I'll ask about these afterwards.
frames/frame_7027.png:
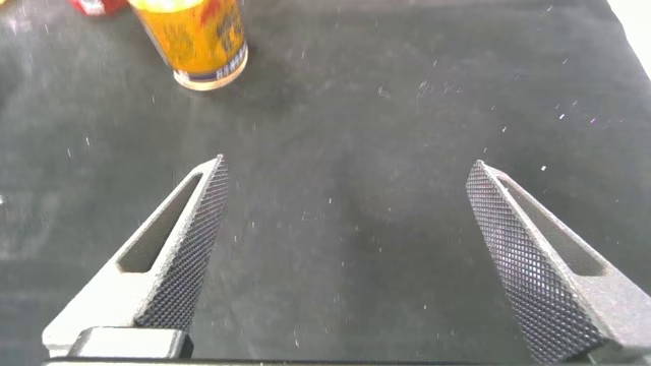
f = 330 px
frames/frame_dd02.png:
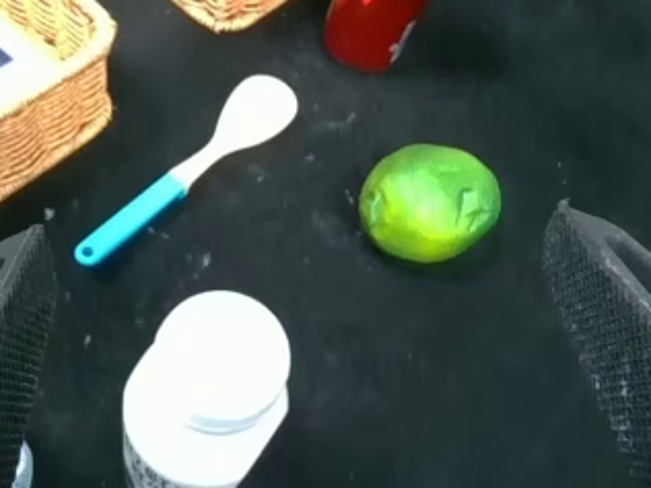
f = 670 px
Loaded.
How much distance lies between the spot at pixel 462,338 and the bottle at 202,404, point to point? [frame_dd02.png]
around 23.0 cm

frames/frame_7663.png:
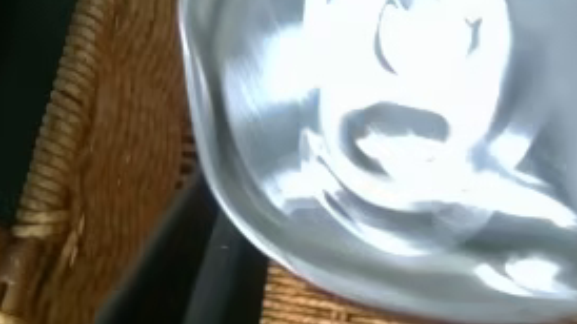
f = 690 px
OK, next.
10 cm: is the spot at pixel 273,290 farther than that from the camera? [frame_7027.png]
yes

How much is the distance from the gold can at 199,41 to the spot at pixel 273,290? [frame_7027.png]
around 17.4 cm

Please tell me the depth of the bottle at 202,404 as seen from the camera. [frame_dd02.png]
around 18.5 cm

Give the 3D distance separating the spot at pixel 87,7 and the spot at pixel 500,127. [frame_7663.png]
around 12.4 cm

